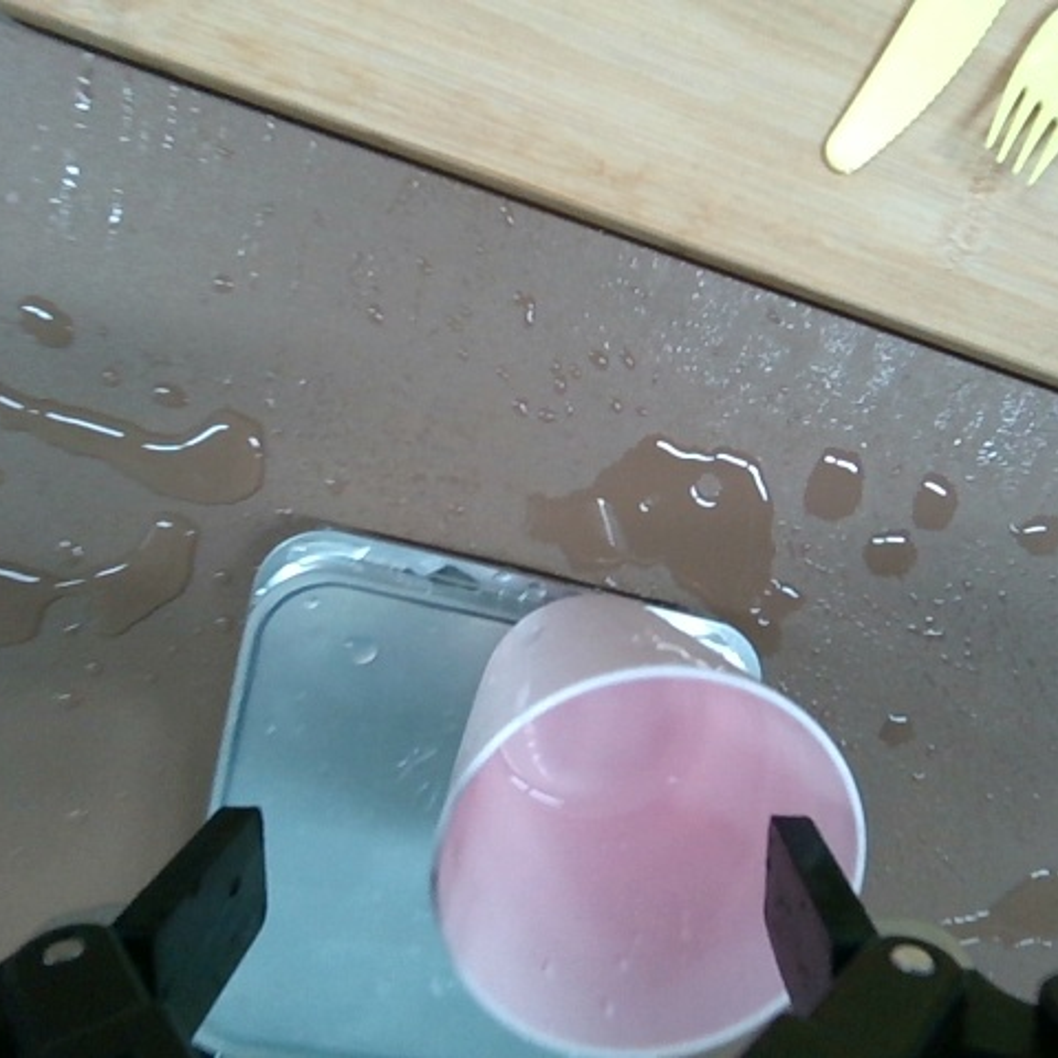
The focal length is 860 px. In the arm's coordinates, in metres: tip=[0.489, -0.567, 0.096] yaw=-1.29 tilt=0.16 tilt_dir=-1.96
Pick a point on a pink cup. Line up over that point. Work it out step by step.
Pink cup: pixel (624, 772)
Spot straight below the gripper: (502, 727)
Error right in the picture ≈ 0.032 m
Error up in the picture ≈ -0.015 m
Picture right, in the arm's axes = (cos(yaw), sin(yaw)) = (cos(-1.29), sin(-1.29)) = (0.277, -0.961)
Picture up, in the arm's axes = (-sin(yaw), cos(yaw)) = (0.961, 0.277)
Move = error right × picture right + error up × picture up = 0.032 × (0.277, -0.961) + (-0.015) × (0.961, 0.277) = (-0.006, -0.035) m
Target = tip + move = (0.489, -0.567) + (-0.006, -0.035) = (0.483, -0.602) m
Distance to move = √((-0.006)² + (-0.035)²) = 0.036 m
Lined up before the move (within 0.02 m)? 0.036 ≥ 0.02, so no
